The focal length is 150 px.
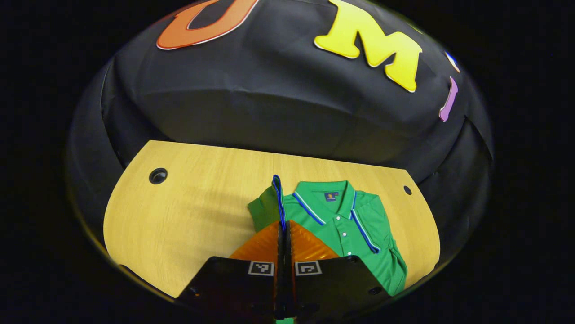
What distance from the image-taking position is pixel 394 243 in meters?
0.220

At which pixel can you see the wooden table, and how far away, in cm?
(188, 216), 20.3 cm

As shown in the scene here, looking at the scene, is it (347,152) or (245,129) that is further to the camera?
(347,152)

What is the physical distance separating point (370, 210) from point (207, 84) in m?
0.516

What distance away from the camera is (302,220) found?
26.0cm

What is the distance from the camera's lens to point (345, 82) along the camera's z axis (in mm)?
255

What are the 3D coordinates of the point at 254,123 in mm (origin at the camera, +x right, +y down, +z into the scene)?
(-76, -114, 329)

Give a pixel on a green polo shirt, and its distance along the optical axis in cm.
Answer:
[346,225], 26.5 cm

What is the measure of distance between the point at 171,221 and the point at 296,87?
15.45 inches

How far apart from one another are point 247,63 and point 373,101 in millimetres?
317

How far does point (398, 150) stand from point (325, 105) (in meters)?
0.370

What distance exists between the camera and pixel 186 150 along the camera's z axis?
0.324m

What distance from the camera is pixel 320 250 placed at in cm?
8.5

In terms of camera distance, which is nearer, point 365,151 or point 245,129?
point 245,129

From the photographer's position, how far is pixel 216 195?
10.13 inches

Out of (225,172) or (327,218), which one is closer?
(327,218)

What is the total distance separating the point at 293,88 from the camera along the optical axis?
0.884 ft

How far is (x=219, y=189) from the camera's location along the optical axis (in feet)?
0.890

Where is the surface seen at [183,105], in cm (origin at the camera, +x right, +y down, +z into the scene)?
(-25.3, -16.8, 25.5)
